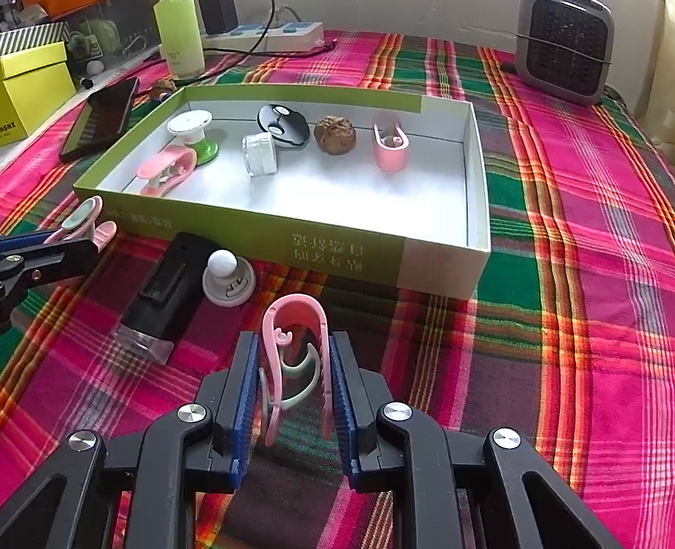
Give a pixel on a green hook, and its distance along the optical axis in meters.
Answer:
(307, 393), 0.112 meters

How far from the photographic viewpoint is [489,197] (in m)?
0.219

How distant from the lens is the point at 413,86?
0.325 meters

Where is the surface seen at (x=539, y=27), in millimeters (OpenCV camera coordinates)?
(233, -258, 282)

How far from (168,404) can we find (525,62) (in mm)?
452

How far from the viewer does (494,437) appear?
7.0 cm

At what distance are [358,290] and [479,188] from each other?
0.281 feet

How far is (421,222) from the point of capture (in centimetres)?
20.2

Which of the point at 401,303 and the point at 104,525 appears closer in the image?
the point at 104,525

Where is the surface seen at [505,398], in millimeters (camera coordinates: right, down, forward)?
(74, 54, 139)

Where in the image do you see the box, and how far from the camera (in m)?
(446, 257), 0.150 m

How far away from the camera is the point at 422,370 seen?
0.492ft

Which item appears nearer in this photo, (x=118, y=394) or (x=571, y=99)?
(x=118, y=394)

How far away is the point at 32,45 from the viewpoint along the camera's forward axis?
29.8 centimetres

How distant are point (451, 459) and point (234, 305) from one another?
12.4cm

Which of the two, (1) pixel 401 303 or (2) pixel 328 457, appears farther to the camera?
(1) pixel 401 303

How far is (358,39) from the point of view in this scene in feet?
1.440

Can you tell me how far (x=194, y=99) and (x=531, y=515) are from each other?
338mm

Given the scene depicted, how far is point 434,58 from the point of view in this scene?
15.38 inches
